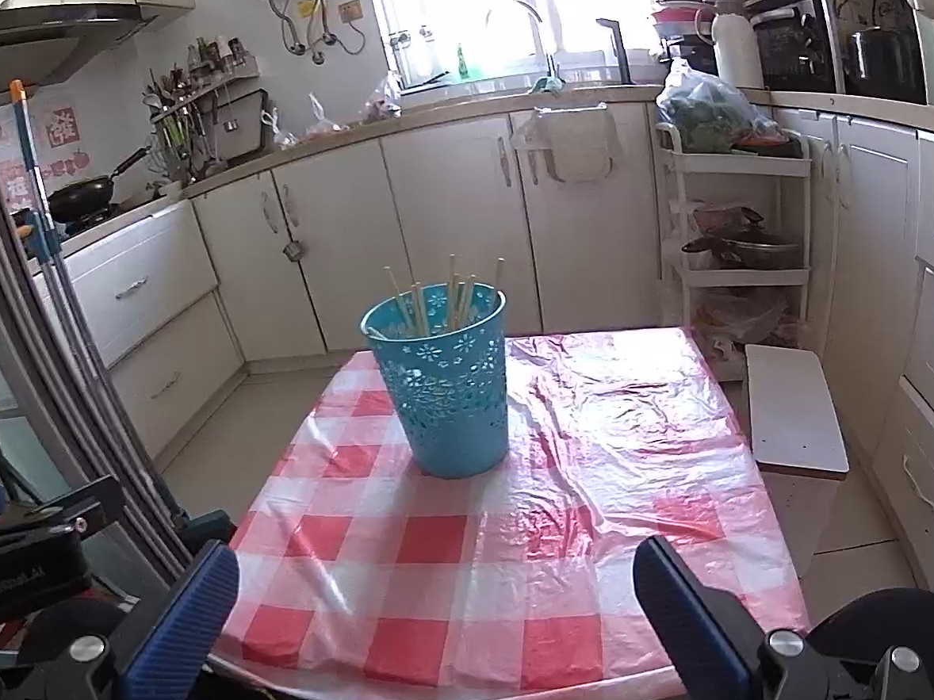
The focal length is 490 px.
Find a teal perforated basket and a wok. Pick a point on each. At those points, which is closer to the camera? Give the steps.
Teal perforated basket: pixel (447, 380), depth ≈ 40.8 cm
Wok: pixel (82, 197), depth ≈ 120.0 cm
Comparison: 40.8 < 120.0
Answer: teal perforated basket
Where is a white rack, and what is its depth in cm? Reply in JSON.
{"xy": [676, 166], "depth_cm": 88.3}
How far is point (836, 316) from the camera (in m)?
0.84
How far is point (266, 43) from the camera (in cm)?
149.0
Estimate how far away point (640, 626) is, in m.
0.29
